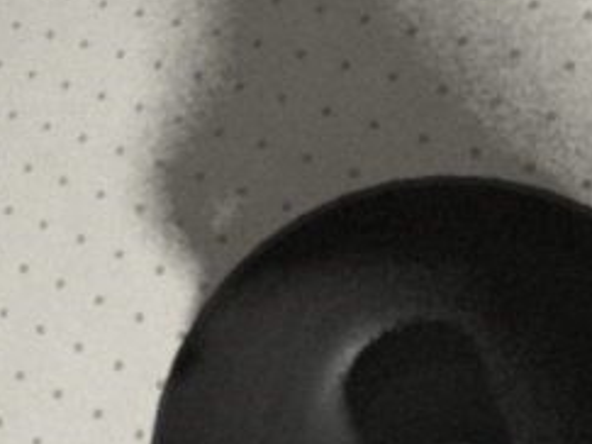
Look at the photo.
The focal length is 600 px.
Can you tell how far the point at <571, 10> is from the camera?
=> Around 252mm
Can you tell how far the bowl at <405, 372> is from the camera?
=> Around 223mm
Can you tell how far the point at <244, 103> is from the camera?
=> Around 290mm
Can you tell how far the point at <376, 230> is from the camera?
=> Around 205mm
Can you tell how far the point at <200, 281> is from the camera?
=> Around 269mm
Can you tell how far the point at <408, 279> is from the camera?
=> Around 217mm
